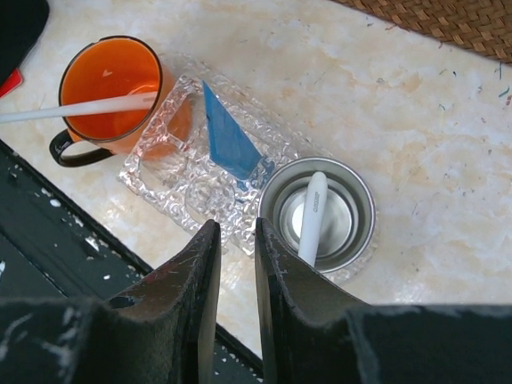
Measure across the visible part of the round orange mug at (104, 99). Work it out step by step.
Real size ≈ 12.4 cm
Endpoints: (62, 165), (142, 42)
Apparent size = √((142 − 62)² + (165 − 42)²) = 147 px
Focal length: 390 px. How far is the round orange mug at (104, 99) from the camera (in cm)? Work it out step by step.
Depth = focal length × real size / apparent size = 390 × 12.4 / 147 = 32.9 cm
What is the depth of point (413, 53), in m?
0.35
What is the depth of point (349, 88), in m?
0.36
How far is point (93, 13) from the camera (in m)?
0.42
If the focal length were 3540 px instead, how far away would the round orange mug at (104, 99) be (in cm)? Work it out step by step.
Depth = focal length × real size / apparent size = 3540 × 12.4 / 147 = 298.6 cm
